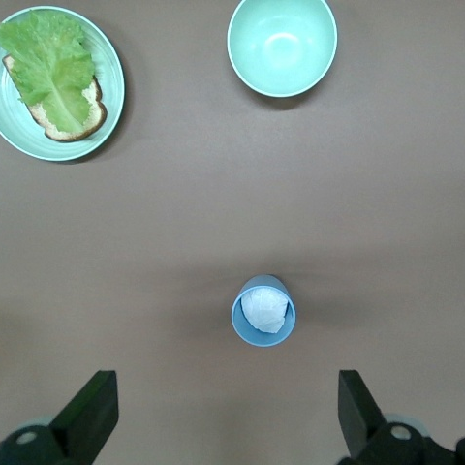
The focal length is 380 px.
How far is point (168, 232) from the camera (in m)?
0.548
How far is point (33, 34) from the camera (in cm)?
48.0
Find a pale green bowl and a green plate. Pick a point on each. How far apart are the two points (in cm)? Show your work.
Pale green bowl: pixel (281, 43), depth ≈ 49.4 cm
Green plate: pixel (10, 116), depth ≈ 51.8 cm
Offset across the image ≈ 38.6 cm
Depth offset = 51.8 - 49.4 = 2.4 cm
Straight-line distance = sqrt(offset across the image^2 + depth offset^2) = sqrt(38.6^2 + 2.4^2) = 38.7 cm
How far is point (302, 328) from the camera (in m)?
0.565
